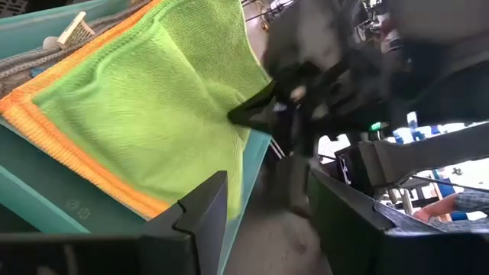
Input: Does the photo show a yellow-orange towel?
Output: yes
